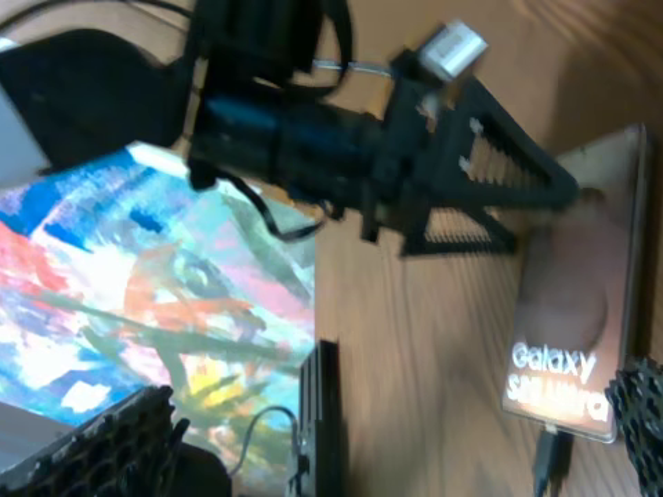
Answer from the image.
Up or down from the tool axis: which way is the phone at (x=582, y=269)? Go down.
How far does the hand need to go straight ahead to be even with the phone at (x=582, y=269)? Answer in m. Approx. 0.134 meters.
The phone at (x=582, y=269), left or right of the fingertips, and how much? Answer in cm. Around 10.5 centimeters right.
